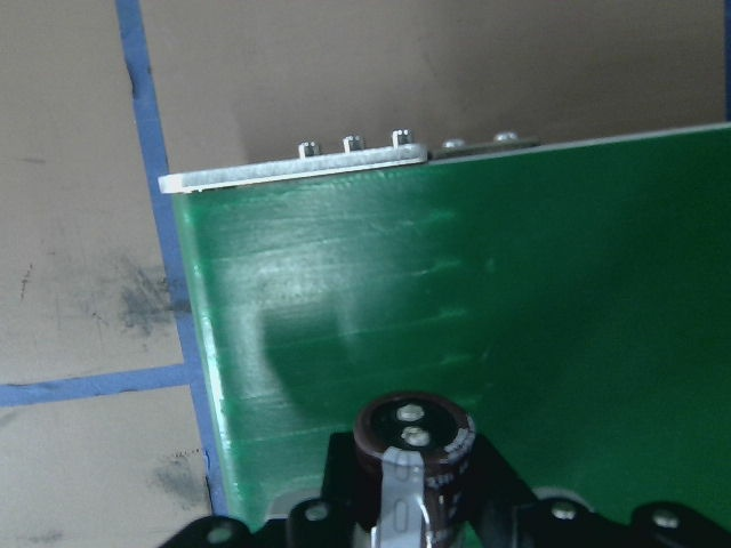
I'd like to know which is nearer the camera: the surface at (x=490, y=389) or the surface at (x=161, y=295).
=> The surface at (x=490, y=389).
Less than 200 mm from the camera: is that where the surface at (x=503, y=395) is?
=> Yes.
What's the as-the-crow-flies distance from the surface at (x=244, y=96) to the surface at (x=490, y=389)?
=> 153 mm.
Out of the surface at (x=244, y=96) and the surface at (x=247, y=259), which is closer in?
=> The surface at (x=247, y=259).
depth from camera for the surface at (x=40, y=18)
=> 218 mm.
